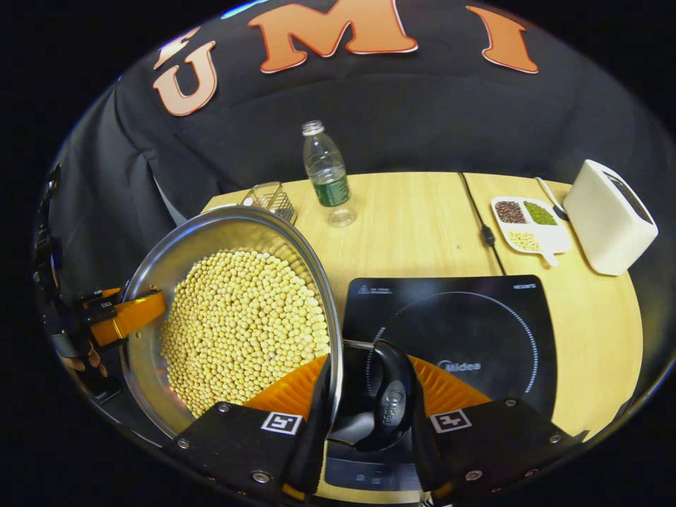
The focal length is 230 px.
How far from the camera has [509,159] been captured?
426mm

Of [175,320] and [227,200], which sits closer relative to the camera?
[175,320]

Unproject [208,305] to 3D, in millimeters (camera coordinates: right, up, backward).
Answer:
(-136, -59, -201)

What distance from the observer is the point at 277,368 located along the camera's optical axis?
151 millimetres

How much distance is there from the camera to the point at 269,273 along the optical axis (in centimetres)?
19.8

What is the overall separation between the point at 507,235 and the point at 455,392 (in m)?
0.344

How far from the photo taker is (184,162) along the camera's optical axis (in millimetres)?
649

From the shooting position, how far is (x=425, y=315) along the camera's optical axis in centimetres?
22.6

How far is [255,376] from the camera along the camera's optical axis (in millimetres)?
152

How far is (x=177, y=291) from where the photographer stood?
210 millimetres

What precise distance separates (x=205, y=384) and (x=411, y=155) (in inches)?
25.40

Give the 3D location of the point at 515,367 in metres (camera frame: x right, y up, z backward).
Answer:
(0.183, -0.137, -0.152)

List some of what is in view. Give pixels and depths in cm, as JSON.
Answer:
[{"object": "black square induction cooktop", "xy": [467, 331], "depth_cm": 19.9}]

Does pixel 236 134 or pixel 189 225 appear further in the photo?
pixel 236 134

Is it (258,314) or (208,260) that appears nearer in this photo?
(258,314)

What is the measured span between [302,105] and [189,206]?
25.65 inches

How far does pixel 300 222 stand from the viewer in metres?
0.462

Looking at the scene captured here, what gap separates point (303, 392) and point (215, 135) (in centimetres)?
80.9
